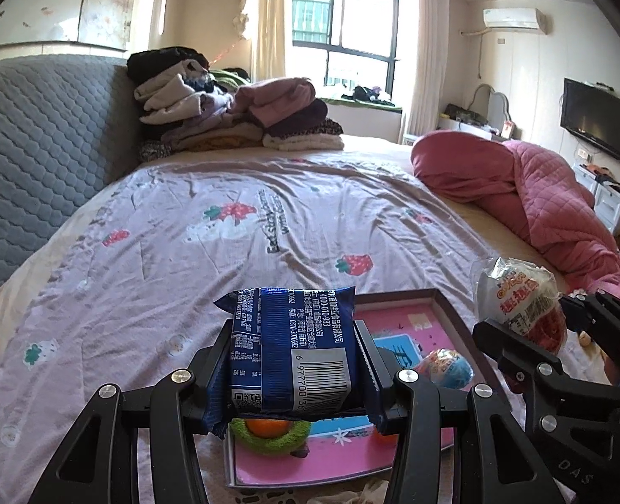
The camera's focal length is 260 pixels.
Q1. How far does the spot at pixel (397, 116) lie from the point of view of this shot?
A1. 2655 mm

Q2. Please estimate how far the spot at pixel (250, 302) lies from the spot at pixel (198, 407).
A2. 50 mm

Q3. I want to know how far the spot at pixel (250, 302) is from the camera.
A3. 105 mm

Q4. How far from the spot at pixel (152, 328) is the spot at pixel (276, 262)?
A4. 229 mm

